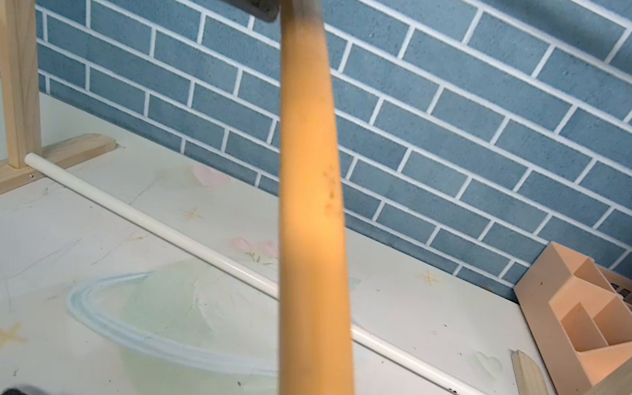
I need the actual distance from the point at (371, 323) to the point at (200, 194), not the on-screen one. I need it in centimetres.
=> 27.1 centimetres
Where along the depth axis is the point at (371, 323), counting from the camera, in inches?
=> 16.5 inches
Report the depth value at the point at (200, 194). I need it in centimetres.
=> 50.3 centimetres
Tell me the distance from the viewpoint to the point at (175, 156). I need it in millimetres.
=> 558 millimetres
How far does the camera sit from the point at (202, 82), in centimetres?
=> 55.8 centimetres
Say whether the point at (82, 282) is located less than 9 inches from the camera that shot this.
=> no
